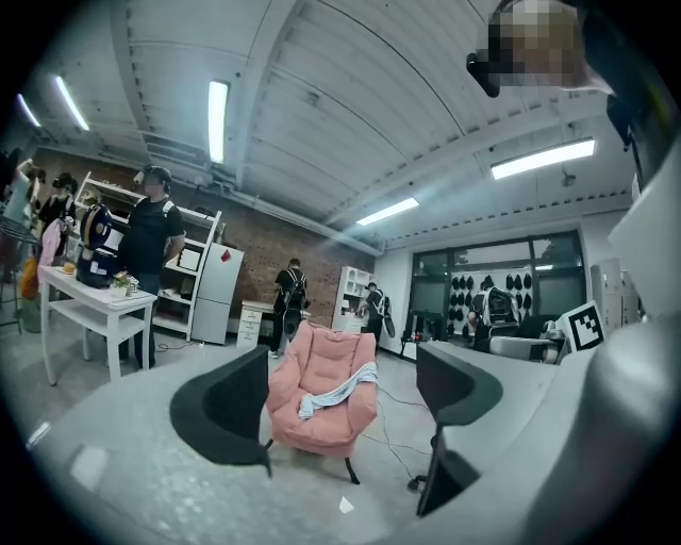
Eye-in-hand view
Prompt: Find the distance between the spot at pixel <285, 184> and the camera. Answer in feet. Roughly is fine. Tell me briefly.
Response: About 9 ft from the camera.

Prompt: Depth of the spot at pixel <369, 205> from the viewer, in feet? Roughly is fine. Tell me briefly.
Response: 9 ft.

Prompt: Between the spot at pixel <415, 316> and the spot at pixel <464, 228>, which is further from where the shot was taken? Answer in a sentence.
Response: The spot at pixel <415, 316>, it's more distant.

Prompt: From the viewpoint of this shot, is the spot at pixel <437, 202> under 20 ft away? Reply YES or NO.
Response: YES

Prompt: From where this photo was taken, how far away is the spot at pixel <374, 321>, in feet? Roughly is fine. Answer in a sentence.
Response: Its depth is about 11 ft.

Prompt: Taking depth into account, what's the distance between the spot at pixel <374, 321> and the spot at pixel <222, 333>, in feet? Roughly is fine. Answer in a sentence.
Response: The distance is about 9 ft.

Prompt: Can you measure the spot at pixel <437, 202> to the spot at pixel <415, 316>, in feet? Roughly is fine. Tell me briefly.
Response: Around 8 ft.

